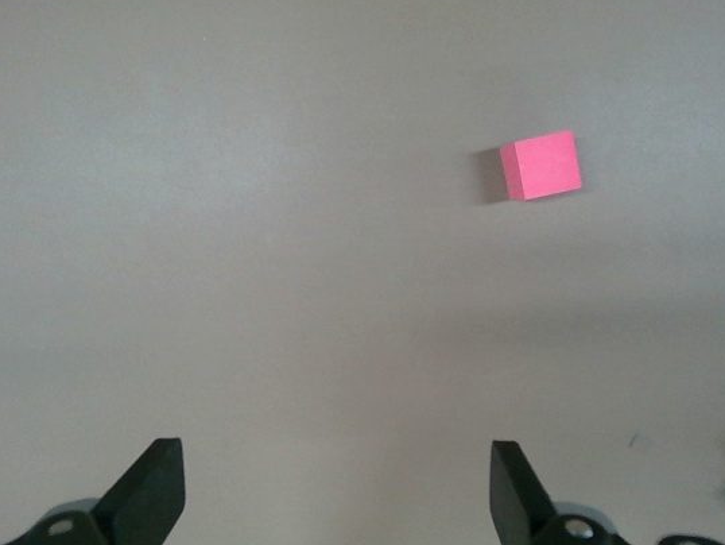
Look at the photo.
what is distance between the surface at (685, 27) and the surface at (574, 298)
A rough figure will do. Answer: Estimated: 32 cm.
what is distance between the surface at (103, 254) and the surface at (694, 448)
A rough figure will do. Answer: Estimated: 74 cm.
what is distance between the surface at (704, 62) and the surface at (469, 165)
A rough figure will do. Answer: Estimated: 28 cm.
